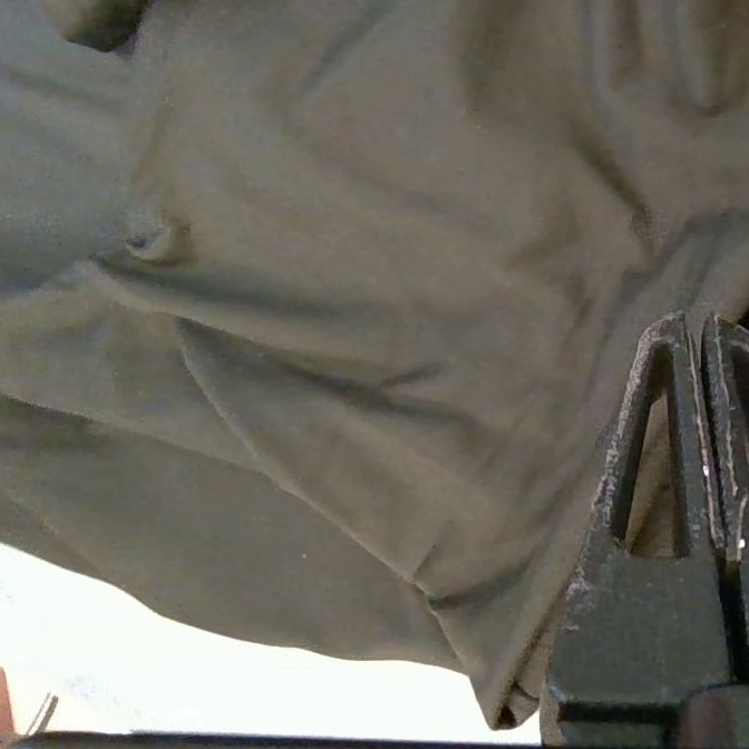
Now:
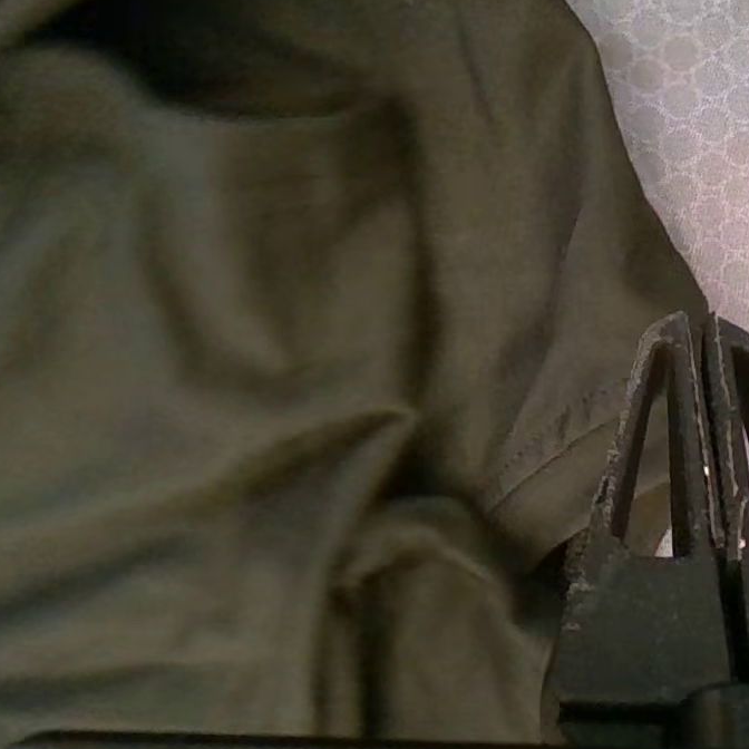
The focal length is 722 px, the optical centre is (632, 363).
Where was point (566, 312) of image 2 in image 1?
out of view
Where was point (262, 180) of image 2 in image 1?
out of view
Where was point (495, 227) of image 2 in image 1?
out of view
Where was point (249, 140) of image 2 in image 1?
out of view
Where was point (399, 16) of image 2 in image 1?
out of view
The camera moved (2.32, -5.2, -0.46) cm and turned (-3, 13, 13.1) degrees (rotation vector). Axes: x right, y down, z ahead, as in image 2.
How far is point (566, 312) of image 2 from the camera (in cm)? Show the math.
In image 1: out of view, so can't triangulate
Estimated depth: about 14.5 cm
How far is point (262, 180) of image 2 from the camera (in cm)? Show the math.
In image 1: out of view, so can't triangulate
Estimated depth: about 14.1 cm
